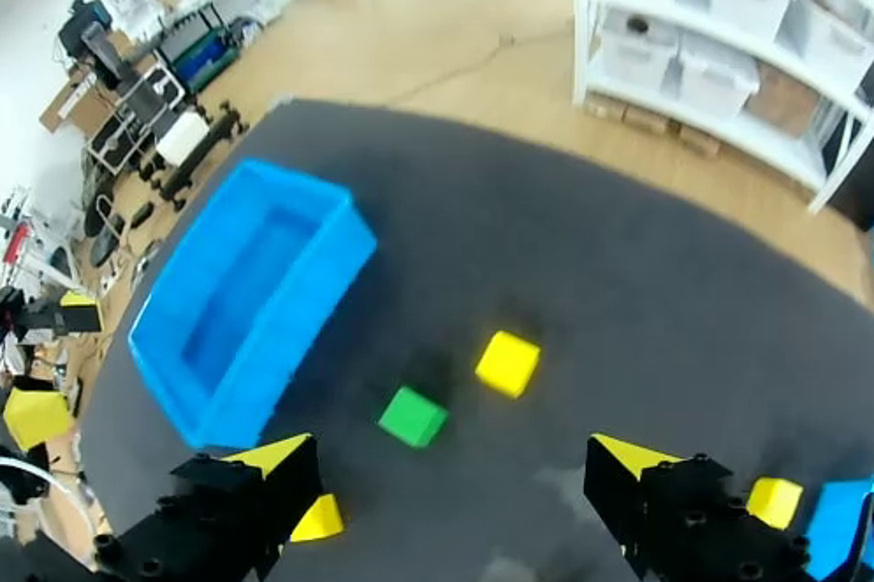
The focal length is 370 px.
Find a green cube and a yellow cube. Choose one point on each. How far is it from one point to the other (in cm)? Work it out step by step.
Green cube: pixel (412, 419), depth: about 22.8 cm
Yellow cube: pixel (507, 366), depth: about 22.9 cm
Offset across the image: about 6.9 cm
Depth offset = 22.9 - 22.8 = 0.1 cm
Straight-line distance = sqrt(offset across the image^2 + depth offset^2) = sqrt(6.9^2 + 0.1^2) = 6.9 cm
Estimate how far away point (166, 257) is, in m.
0.39
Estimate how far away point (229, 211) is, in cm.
31.3
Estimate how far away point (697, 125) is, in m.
1.06
